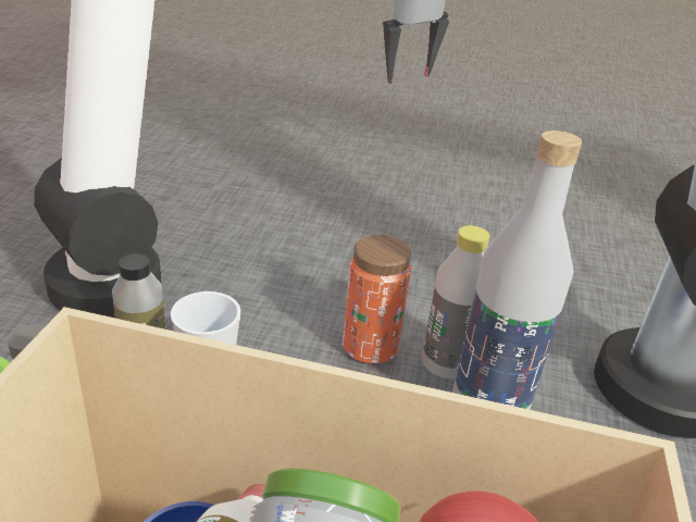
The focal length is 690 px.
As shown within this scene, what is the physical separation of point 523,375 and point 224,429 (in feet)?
0.957

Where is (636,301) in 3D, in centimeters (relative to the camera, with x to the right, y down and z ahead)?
(36.8, 5.2, 89.5)

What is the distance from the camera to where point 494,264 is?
1.925 feet

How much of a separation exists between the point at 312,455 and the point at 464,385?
244 mm

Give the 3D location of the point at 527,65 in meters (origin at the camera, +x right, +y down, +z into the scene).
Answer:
(0.440, -0.478, 1.706)

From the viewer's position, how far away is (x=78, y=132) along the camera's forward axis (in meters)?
0.694

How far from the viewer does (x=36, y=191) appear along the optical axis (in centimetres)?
76.7

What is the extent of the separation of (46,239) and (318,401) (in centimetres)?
62.1

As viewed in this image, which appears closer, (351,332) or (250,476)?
(250,476)

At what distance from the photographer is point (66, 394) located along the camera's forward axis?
458 millimetres

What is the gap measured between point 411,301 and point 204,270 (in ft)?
0.871

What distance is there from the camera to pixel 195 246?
3.015 ft

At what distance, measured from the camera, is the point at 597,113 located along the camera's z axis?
4.790 feet

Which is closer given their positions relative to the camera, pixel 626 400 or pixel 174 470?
pixel 174 470

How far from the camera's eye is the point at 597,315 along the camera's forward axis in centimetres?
86.2

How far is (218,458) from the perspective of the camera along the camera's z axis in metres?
0.482
